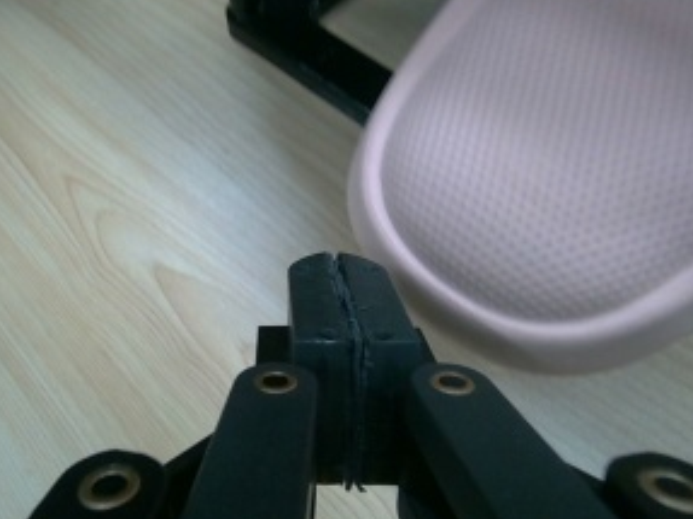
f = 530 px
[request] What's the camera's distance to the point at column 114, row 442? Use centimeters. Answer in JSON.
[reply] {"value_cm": 20.0}
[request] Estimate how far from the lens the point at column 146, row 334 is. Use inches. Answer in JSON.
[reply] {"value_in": 8.6}
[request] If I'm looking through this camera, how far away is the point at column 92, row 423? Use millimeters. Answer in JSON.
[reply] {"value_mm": 202}
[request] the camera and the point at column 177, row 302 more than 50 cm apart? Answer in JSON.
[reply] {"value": false}
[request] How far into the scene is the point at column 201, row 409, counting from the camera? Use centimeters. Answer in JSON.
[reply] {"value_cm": 20.6}
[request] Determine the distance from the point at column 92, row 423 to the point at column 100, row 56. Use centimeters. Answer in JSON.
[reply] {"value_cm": 20.1}
